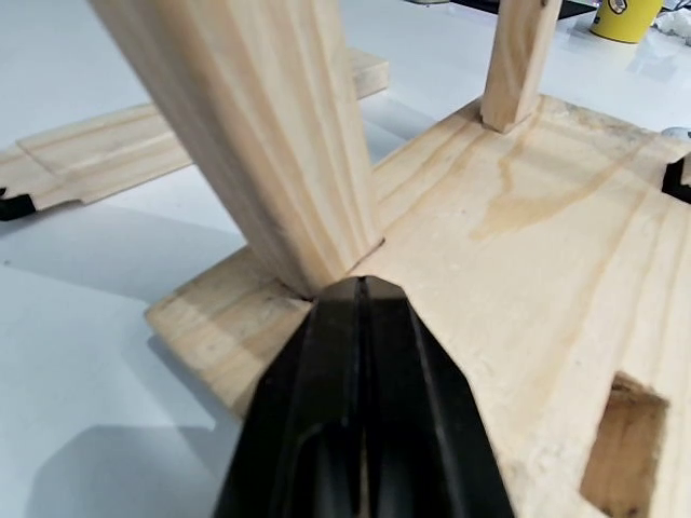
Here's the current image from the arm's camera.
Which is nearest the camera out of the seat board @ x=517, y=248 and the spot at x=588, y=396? the spot at x=588, y=396
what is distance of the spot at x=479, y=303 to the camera about 10.1cm
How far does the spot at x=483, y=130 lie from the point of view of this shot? about 16.7cm
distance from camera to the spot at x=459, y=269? about 10.9cm
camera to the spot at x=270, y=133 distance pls about 6.5cm
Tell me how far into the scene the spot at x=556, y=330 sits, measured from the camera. about 9.6cm
